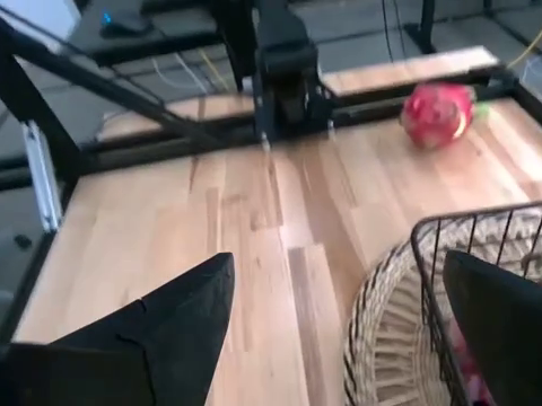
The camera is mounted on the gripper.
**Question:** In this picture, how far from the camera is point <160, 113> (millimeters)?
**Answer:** 559 mm.

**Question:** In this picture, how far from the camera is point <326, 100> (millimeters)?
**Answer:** 596 mm.

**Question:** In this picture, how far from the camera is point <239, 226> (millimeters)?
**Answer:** 483 mm.

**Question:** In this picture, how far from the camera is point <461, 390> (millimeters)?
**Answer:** 205 mm.

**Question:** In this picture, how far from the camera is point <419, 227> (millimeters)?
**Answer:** 270 mm.

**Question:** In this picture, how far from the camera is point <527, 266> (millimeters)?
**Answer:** 357 mm.

